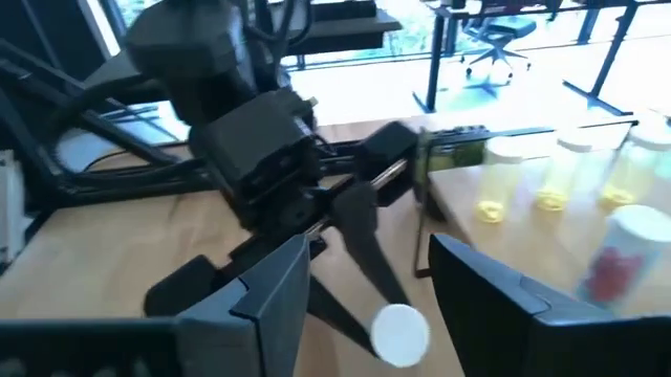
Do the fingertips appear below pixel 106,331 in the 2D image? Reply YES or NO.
NO.
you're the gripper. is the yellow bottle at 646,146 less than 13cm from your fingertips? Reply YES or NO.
NO
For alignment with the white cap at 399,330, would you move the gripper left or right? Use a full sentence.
To line up with the white cap at 399,330, the gripper must shift right.
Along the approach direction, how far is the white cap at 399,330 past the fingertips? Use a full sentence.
In the gripper's forward direction, the gap from the tips to the white cap at 399,330 measures 2.6cm.
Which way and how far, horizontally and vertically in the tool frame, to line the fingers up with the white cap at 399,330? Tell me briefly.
It's 1.5cm right and 5.8cm down in the gripper's frame.
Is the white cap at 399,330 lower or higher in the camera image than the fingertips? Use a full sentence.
The white cap at 399,330 is lower in the camera image.
